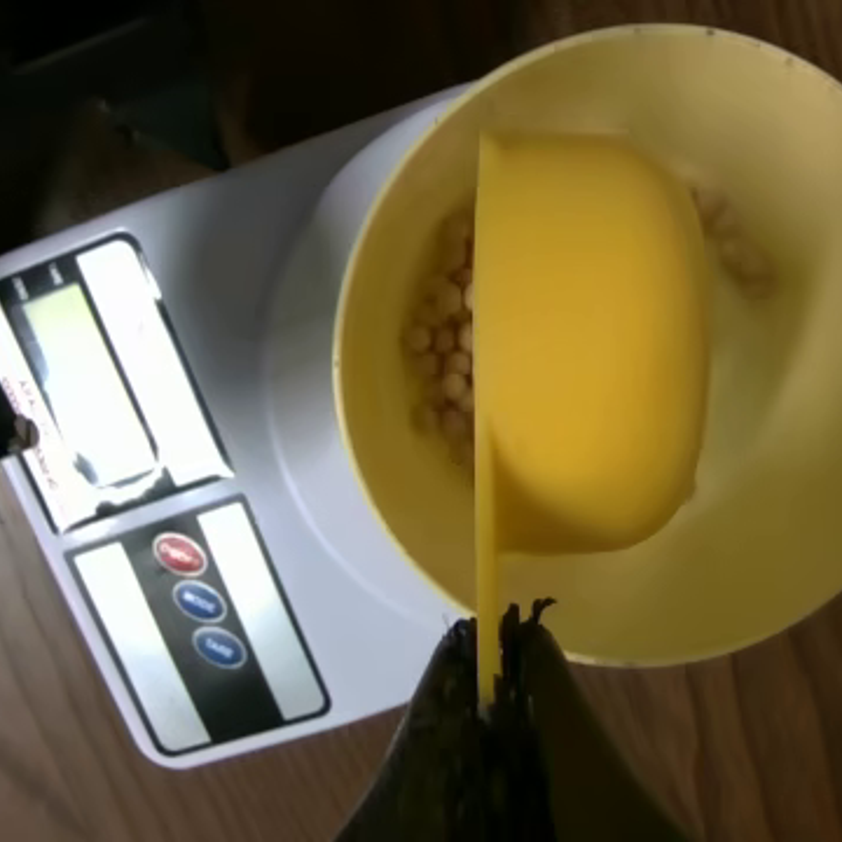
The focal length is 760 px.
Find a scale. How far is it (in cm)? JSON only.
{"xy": [258, 611], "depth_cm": 21.1}
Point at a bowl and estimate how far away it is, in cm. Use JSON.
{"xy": [700, 120], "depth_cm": 15.7}
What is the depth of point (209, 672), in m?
0.22
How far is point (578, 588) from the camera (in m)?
0.17
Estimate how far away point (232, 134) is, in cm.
20.8
